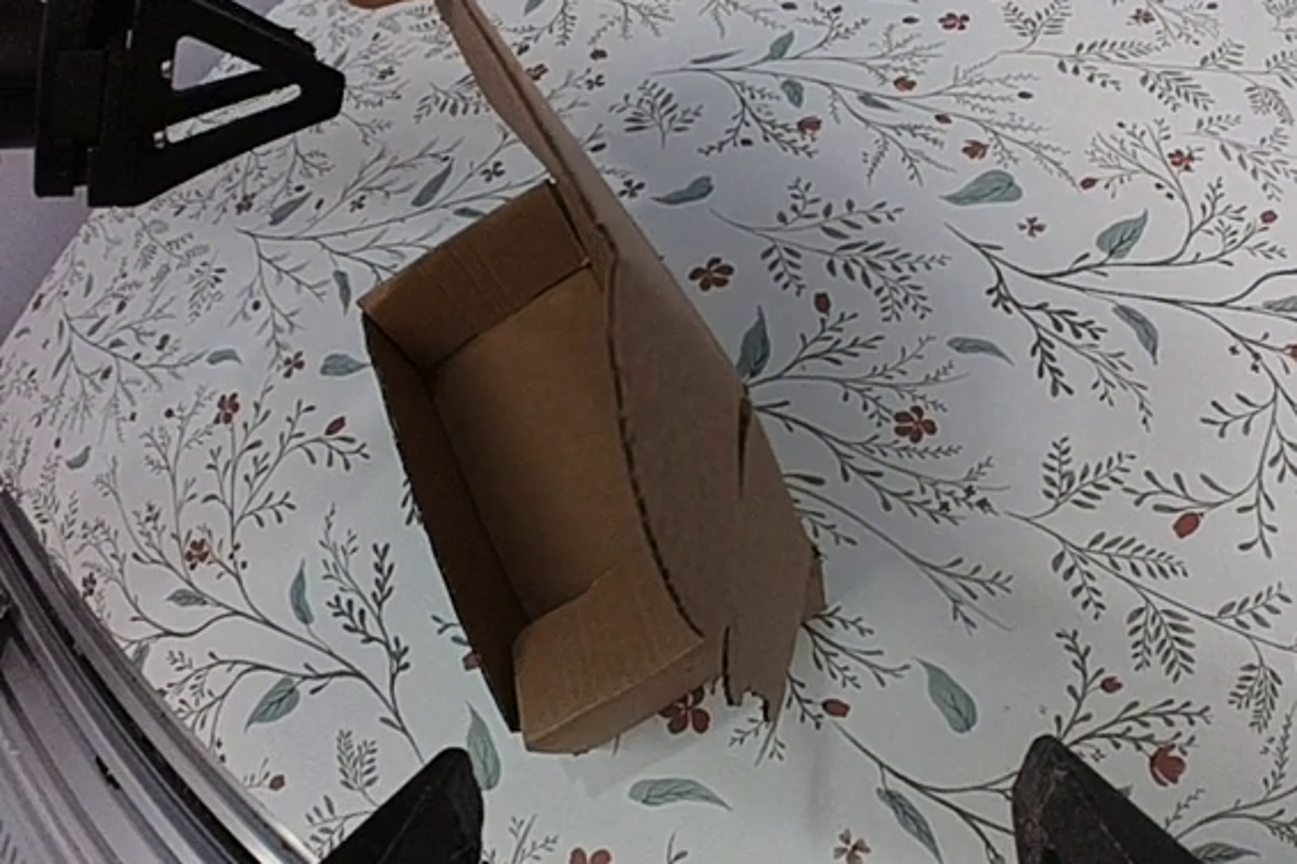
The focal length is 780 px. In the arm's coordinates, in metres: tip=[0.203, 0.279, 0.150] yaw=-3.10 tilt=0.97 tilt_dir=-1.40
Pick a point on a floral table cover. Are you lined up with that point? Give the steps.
Floral table cover: at (1046, 179)
Going straight down, the gripper lands at: (837, 793)
Gap right in the picture ≈ 0.108 m
Gap up in the picture ≈ 0.229 m
Picture right, in the arm's axes = (cos(yaw), sin(yaw)) = (cos(-3.10), sin(-3.10)) = (-0.999, -0.042)
Picture up, in the arm's axes = (-sin(yaw), cos(yaw)) = (0.042, -0.999)
Move = gap right · picture right + gap up · picture up = 0.108 · (-0.999, -0.042) + 0.229 · (0.042, -0.999) = (-0.098, -0.233) m
New position = tip + move = (0.203, 0.279) + (-0.098, -0.233) = (0.105, 0.046) m
Distance to move = √((-0.098)² + (-0.233)²) = 0.253 m
Lined up (within 0.02 m)? 0.253 ≥ 0.02, so no
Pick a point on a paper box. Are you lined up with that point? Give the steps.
Paper box: at (546, 507)
Going straight down, the gripper lands at: (837, 793)
Gap right in the picture ≈ -0.098 m
Gap up in the picture ≈ 0.100 m
Picture right, in the arm's axes = (cos(yaw), sin(yaw)) = (cos(-3.10), sin(-3.10)) = (-0.999, -0.042)
Picture up, in the arm's axes = (-sin(yaw), cos(yaw)) = (0.042, -0.999)
Move = gap right · picture right + gap up · picture up = -0.098 · (-0.999, -0.042) + 0.100 · (0.042, -0.999) = (0.102, -0.096) m
New position = tip + move = (0.203, 0.279) + (0.102, -0.096) = (0.305, 0.183) m
Distance to move = √(0.102² + (-0.096)²) = 0.140 m
Lined up (within 0.02 m)? 0.140 ≥ 0.02, so no
